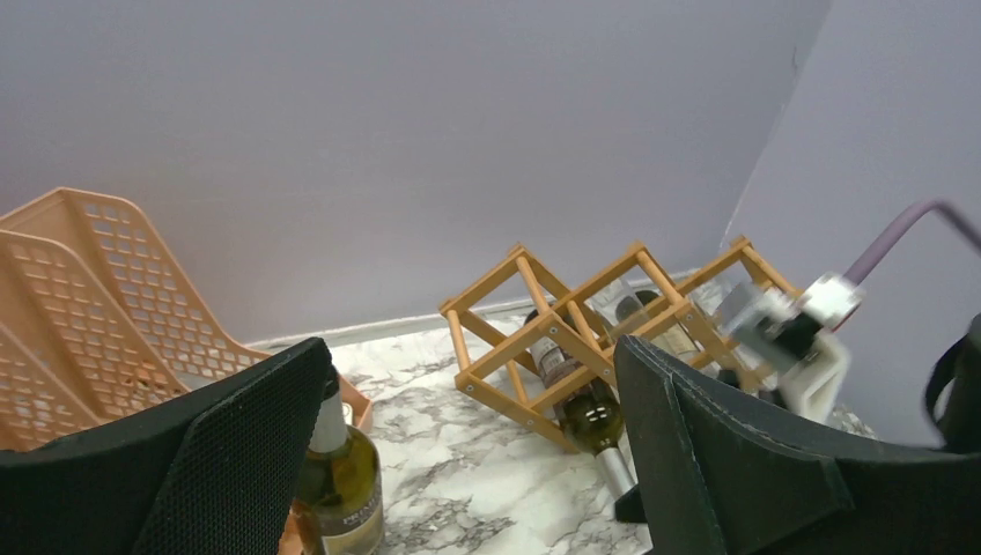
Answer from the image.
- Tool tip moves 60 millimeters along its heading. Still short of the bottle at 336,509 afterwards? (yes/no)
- No.
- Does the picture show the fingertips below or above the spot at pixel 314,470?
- The fingertips appear above the spot at pixel 314,470 in the picture.
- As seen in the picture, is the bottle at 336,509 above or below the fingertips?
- The bottle at 336,509 appears below the fingertips in the picture.
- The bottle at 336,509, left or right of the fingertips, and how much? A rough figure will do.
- 11 centimeters left or so.
